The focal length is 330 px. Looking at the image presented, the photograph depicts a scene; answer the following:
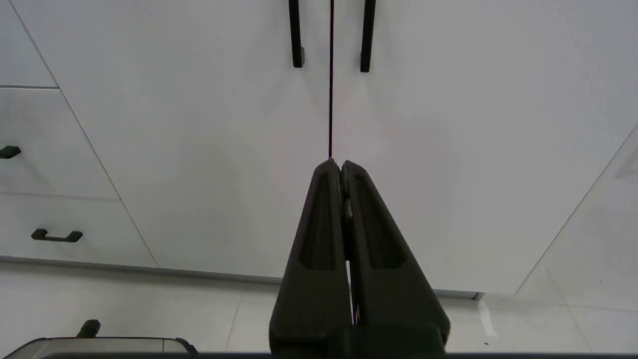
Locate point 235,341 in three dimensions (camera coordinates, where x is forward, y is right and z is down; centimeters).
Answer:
(71.4, -17.8, 34.9)

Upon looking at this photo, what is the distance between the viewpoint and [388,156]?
48.3cm

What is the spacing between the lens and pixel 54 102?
0.480 m

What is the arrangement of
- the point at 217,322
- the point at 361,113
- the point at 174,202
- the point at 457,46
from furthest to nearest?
1. the point at 217,322
2. the point at 174,202
3. the point at 361,113
4. the point at 457,46

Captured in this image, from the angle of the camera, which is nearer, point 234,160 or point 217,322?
point 234,160

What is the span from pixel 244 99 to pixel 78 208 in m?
0.444

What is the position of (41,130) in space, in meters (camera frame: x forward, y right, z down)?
(0.516, -0.439, -0.084)

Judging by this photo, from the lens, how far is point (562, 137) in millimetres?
439

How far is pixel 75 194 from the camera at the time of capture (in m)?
0.606

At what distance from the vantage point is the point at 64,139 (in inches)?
20.56

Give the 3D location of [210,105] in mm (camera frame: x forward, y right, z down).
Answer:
(453, -148, -108)

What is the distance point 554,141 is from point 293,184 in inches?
15.03

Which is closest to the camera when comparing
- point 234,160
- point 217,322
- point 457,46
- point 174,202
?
point 457,46

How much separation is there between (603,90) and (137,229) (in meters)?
0.788

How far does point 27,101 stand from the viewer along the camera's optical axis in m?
0.484

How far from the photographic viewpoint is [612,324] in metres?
0.731

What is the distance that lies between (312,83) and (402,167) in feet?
0.609

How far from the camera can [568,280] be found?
806 mm

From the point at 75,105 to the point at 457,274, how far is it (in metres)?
0.729

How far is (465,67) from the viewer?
1.279 feet

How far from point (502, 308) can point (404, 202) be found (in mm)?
446

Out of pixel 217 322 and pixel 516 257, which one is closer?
pixel 516 257

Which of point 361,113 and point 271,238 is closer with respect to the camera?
point 361,113
